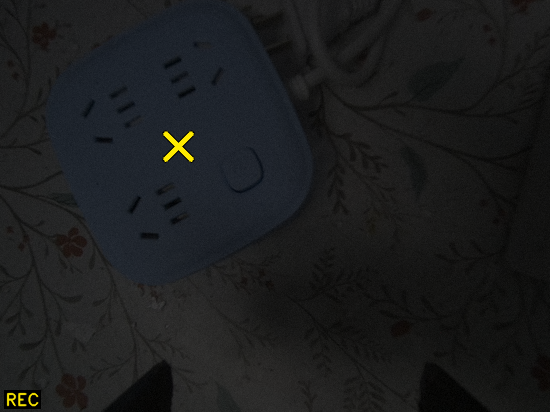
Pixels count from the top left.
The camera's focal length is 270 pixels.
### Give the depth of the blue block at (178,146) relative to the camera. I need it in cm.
Relative to the camera, the blue block at (178,146) sits at a depth of 11.1 centimeters.

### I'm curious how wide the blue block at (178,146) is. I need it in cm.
Side to side, the width of the blue block at (178,146) is about 9.7 centimeters.

